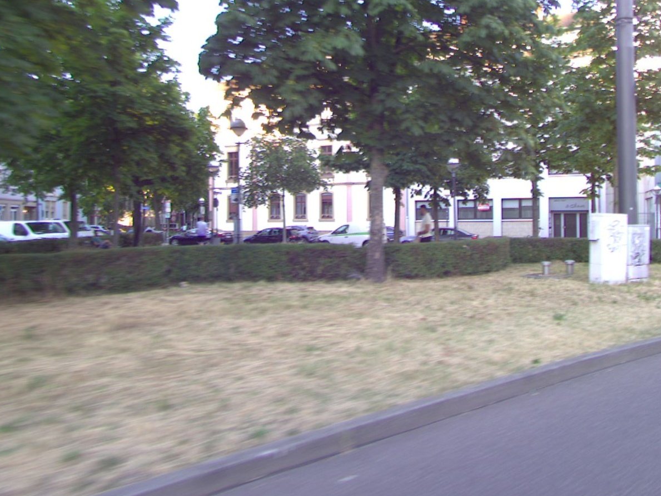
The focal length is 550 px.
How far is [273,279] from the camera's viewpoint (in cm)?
1190

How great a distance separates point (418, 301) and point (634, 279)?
19.5ft

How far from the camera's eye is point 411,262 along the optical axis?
40.4ft

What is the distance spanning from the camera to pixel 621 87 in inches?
495

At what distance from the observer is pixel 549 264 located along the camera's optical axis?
46.0ft

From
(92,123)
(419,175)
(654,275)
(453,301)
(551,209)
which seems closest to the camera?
(453,301)

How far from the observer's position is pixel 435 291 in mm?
9320

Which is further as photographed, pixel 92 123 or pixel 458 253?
pixel 92 123

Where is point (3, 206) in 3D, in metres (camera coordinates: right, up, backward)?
(-30.78, 3.82, -52.15)

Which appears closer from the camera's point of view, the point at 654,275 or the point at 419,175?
the point at 654,275

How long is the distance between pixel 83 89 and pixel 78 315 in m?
10.5

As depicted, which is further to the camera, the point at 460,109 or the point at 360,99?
the point at 360,99

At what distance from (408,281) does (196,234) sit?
16.8 m

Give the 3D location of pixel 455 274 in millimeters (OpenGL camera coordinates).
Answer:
(2917, -602, -12910)

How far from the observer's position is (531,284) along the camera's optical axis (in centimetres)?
1015

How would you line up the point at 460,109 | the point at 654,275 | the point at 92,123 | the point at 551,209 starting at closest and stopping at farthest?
the point at 460,109, the point at 654,275, the point at 92,123, the point at 551,209

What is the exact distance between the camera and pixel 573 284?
10.0 metres

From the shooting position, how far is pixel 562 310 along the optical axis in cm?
799

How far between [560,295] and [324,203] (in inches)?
1454

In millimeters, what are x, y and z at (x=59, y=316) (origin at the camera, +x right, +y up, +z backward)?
(-3485, -839, -7180)

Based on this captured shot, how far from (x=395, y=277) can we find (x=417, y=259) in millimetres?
717

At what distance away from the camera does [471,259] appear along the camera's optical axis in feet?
43.7

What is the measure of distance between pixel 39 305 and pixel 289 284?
13.7 feet
